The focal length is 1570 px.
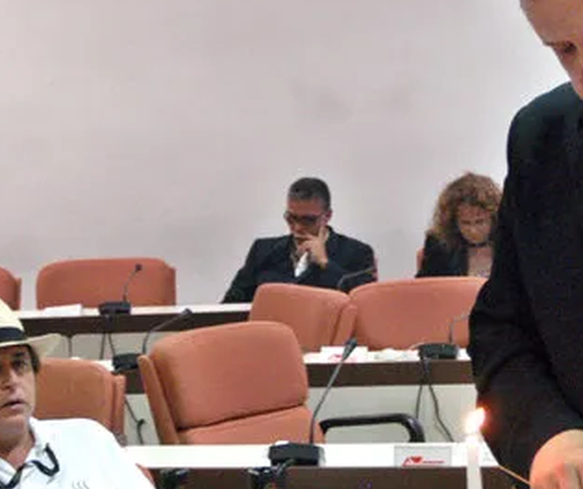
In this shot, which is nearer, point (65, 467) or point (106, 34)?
point (65, 467)

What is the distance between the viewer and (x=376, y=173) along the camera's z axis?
31.2 ft

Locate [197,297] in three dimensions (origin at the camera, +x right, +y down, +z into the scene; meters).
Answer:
(-0.59, 0.33, 9.83)

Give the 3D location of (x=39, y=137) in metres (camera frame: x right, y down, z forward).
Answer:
(-1.54, -0.65, 9.76)

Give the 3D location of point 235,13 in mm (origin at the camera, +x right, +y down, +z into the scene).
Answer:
(-332, -1390, 9577)

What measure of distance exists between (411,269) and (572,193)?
7.96m

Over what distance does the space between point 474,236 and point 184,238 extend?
2.76 m

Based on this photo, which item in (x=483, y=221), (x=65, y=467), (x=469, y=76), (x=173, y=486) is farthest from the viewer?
(x=469, y=76)

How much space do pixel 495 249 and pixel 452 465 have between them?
5.05 ft

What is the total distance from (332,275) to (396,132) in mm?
1692

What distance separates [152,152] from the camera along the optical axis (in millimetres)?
9701

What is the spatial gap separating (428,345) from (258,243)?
10.4ft

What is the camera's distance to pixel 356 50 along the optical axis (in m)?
9.45

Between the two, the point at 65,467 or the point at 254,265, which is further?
the point at 254,265

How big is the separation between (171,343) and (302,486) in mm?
1289

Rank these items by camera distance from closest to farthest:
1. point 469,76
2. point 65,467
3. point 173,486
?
point 173,486, point 65,467, point 469,76

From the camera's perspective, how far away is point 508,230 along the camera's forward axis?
1760mm

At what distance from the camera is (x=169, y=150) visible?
9.69 m

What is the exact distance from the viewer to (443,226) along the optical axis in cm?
752

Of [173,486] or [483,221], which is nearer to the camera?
[173,486]

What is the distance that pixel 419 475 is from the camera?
325 centimetres

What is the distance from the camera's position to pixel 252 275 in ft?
27.2

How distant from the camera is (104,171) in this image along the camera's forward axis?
384 inches
